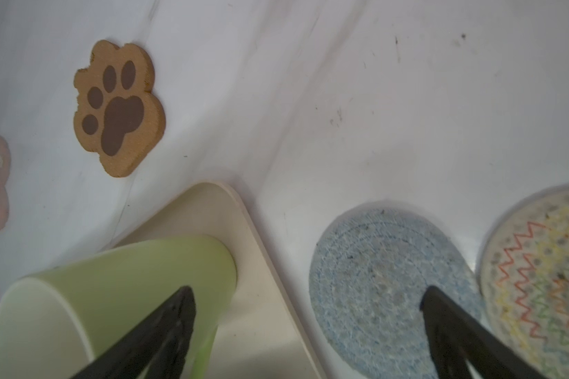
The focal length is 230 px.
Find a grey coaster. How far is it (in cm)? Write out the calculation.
Position in the image: (377, 269)
Edge pixels: (340, 357), (444, 234)
Span in pixels = sqrt((444 - 340)^2 + (357 - 234)^2) = 161 px
Physical span ≈ 10.6 cm
Depth = focal length * physical span / span in pixels = 230 * 10.6 / 161 = 15.1 cm
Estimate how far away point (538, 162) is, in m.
0.128
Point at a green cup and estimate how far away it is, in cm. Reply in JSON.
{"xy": [91, 294], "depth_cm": 9.9}
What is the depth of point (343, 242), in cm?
16.3
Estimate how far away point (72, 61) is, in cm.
25.5
